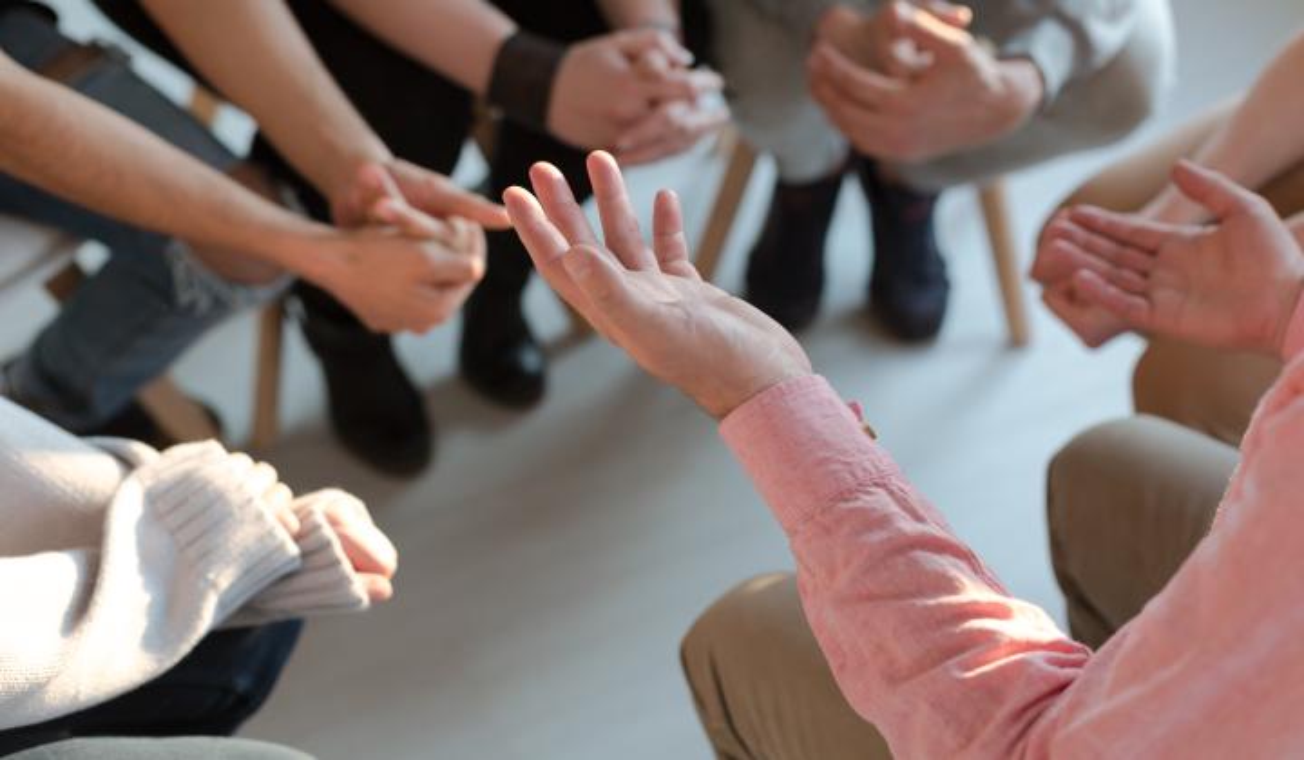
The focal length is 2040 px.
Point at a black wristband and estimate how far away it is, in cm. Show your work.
Position in the image: (526, 78)
Edge pixels: (518, 120), (533, 35)
Size in the image = √((533 − 518)² + (120 − 35)²) = 86 px
Actual size ≈ 8.1 cm
Depth = focal length × actual size / size in the image = 2040 × 8.1 / 86 = 192.1 cm
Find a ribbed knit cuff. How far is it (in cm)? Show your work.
Position in the image: (216, 523)
Edge pixels: (163, 455), (265, 587)
Size in the image = √((265 − 163)² + (587 − 455)²) = 167 px
Actual size ≈ 12.4 cm
Depth = focal length × actual size / size in the image = 2040 × 12.4 / 167 = 151.5 cm
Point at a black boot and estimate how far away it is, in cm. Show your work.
Position in the image: (368, 391)
Edge pixels: (301, 288), (415, 473)
Size in the image = √((415 − 301)² + (473 − 288)²) = 217 px
Actual size ≈ 23.2 cm
Depth = focal length × actual size / size in the image = 2040 × 23.2 / 217 = 218.1 cm
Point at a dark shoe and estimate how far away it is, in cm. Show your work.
Position in the image: (904, 259)
Edge pixels: (872, 161), (920, 341)
Size in the image = √((920 − 872)² + (341 − 161)²) = 186 px
Actual size ≈ 21.2 cm
Depth = focal length × actual size / size in the image = 2040 × 21.2 / 186 = 232.5 cm
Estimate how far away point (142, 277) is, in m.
1.914
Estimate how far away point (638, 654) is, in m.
2.069
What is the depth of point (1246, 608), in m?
1.213
